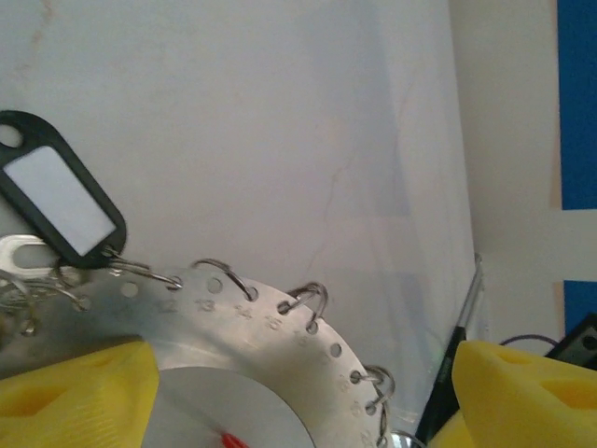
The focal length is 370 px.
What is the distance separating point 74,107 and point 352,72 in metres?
0.194

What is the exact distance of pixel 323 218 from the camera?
219 millimetres

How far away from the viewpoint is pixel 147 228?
0.125 m

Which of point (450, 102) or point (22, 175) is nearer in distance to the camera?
point (22, 175)

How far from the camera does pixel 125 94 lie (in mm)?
119

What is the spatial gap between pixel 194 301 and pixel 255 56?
0.395 ft

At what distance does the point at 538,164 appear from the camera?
56.9cm

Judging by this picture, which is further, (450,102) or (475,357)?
(450,102)

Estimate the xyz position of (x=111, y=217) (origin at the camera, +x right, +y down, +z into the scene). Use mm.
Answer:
(-58, -2, 113)

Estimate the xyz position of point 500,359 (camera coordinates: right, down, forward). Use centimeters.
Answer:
(4.3, 2.9, 7.8)

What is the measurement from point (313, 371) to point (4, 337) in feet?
0.288

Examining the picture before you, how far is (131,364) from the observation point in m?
0.082

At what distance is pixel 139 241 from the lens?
0.122 meters

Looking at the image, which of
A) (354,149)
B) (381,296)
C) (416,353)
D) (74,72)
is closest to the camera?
(74,72)

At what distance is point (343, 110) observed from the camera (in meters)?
0.243

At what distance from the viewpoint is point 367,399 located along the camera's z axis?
12.9 cm

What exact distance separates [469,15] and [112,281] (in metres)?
0.634
